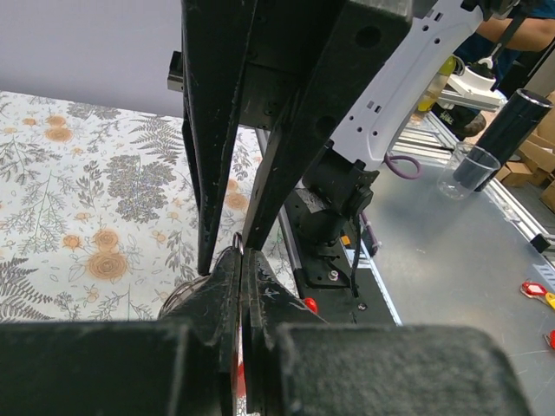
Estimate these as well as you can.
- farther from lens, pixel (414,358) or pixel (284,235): pixel (284,235)
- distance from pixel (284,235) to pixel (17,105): 19.5 inches
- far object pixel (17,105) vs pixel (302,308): pixel (17,105)
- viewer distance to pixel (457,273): 23.9 inches
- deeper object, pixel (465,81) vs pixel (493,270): pixel (465,81)
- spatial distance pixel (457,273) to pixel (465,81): 38.0 inches
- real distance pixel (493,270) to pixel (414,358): 27.9 inches
